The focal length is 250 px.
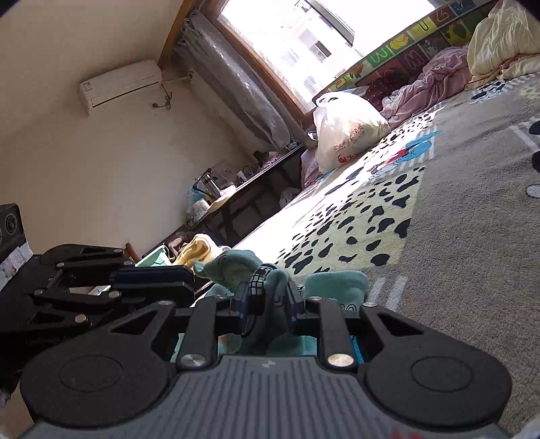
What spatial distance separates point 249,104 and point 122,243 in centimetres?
145.1

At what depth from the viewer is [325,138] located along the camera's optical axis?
110.8cm

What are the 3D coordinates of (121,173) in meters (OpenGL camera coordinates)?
(-1.163, 0.442, -1.737)

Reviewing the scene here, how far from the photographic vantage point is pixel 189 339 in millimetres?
65

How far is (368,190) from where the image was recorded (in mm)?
457

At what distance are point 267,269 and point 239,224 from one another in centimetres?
207.1

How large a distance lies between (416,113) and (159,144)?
6.357 ft

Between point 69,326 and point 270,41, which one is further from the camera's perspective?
point 270,41

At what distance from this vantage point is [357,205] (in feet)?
1.387

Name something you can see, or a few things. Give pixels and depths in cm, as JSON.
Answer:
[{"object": "cluttered table", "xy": [230, 199], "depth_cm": 145.5}, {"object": "mint-green garment", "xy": [338, 280], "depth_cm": 19.5}]

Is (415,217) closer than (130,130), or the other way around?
(415,217)

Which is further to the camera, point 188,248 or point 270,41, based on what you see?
point 270,41

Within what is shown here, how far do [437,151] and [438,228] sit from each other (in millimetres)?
261

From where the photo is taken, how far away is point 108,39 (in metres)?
1.318

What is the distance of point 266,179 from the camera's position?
2.340 meters

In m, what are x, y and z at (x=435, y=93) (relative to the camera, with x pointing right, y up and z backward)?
(0.710, 0.571, -0.770)

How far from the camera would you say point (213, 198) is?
5.944 feet

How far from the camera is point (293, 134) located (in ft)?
6.228
